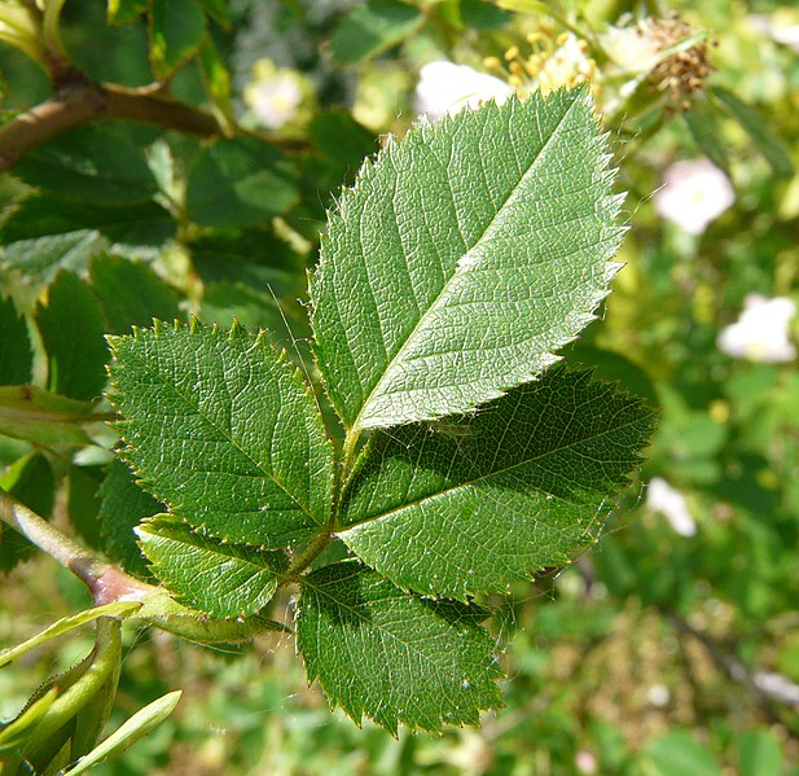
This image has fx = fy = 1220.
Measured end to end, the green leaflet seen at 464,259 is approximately 1.3 inches.
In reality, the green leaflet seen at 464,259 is 0.9 inches wide.
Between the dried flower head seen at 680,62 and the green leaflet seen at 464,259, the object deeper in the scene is the dried flower head.
